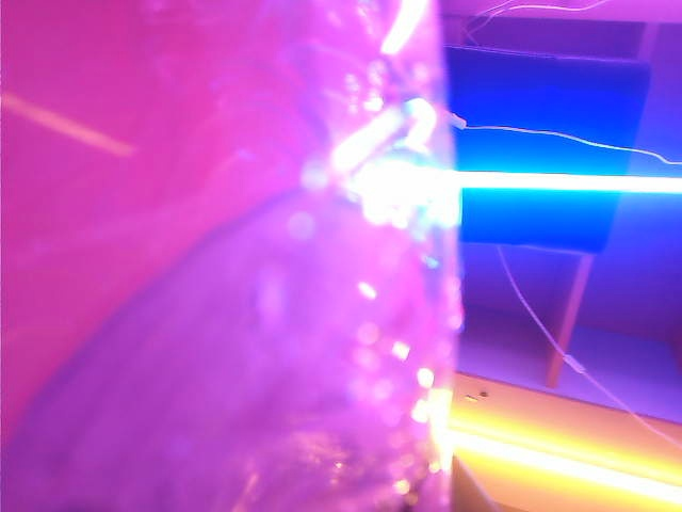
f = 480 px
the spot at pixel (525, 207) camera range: 123.5 centimetres
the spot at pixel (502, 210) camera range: 125.4 centimetres
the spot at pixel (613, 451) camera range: 160.5 centimetres
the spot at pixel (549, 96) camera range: 111.9 centimetres
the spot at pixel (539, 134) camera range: 114.2 centimetres
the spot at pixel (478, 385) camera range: 168.4 centimetres
